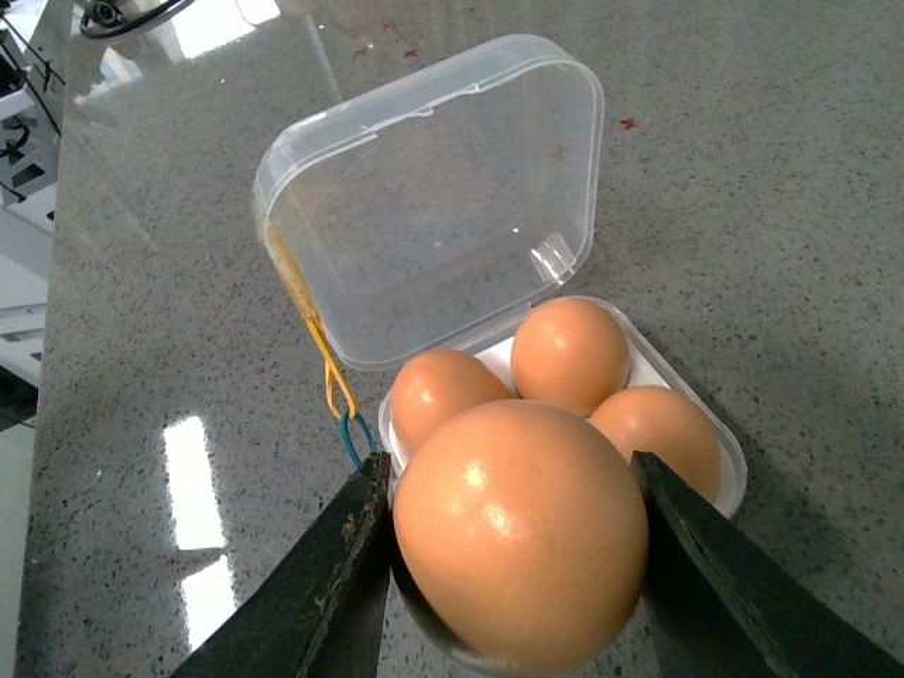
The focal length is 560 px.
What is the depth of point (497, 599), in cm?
7.4
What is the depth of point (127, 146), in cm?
47.7
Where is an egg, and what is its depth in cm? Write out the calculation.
Pixel: (519, 514)
Opposite edges: (431, 437), (622, 627)
Span in pixels = sqrt((622 - 431)^2 + (627 - 437)^2) = 269 px
Actual span: about 3.8 cm
Distance from the camera = focal length * actual span / span in pixels = 560 * 3.8 / 269 = 7.9 cm
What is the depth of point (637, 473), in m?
0.09
